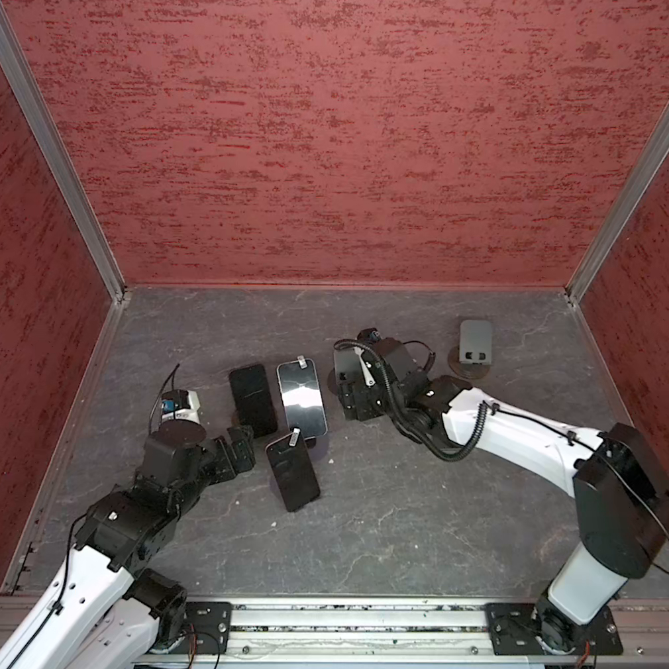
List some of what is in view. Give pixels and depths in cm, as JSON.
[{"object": "grey stand wooden base", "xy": [475, 334], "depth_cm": 103.8}]
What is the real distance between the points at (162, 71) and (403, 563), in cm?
95.7
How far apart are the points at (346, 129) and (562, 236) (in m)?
0.591
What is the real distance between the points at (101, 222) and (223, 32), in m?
0.534
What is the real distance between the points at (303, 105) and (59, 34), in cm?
42.6
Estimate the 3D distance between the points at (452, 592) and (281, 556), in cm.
29.2
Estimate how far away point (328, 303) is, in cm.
120.8
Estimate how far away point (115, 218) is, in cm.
110.7
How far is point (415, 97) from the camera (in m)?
0.882
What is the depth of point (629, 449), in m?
0.477
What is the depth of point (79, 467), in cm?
93.7
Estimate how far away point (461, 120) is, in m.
0.916
